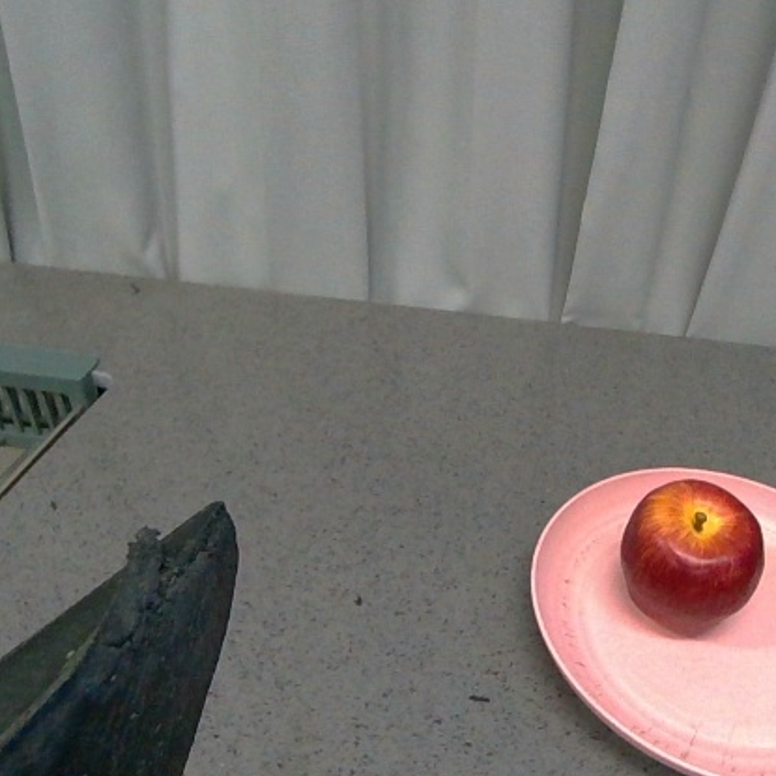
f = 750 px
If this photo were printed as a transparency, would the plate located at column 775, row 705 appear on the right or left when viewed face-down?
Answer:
Left
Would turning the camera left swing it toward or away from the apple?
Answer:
Away from
